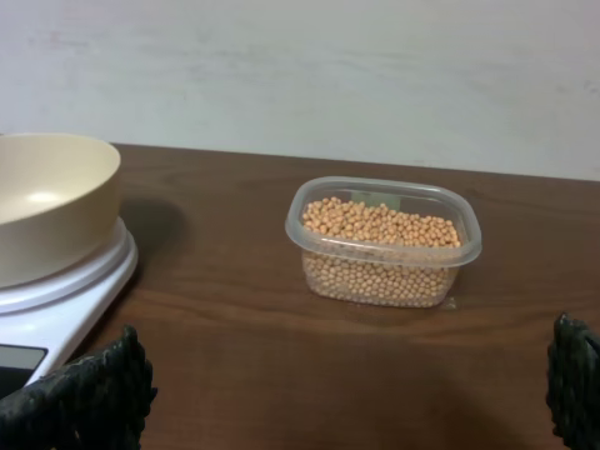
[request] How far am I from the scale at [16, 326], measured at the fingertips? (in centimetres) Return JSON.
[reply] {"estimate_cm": 29.5}
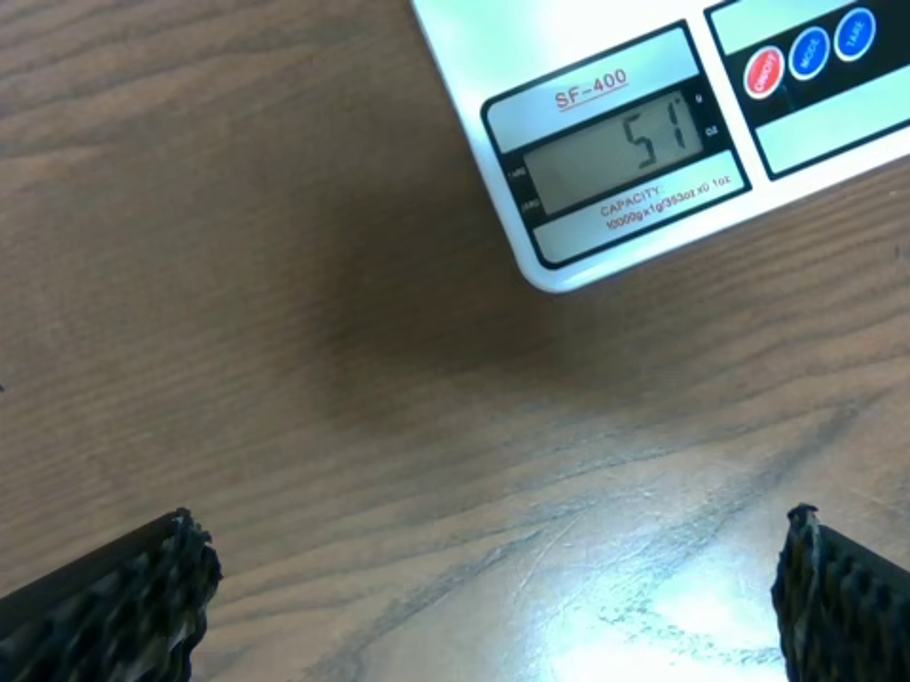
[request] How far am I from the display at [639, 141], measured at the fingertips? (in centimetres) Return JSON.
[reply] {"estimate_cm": 13.7}
